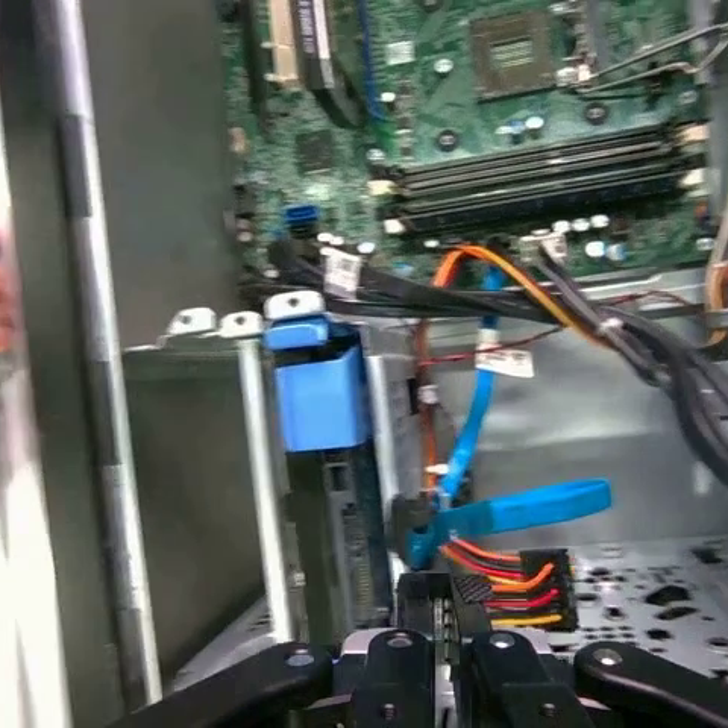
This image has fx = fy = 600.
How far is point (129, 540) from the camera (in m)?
0.18
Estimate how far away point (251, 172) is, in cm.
33.4
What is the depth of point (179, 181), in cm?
26.3
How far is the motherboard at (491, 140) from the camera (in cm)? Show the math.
Actual size ~ 24.4 cm
Edge pixels: (231, 140), (706, 140)
Size in pixels = 706 - 231 = 475 px
Distance = focal length * actual size / size in pixels = 600 * 24.4 / 475 = 30.8 cm
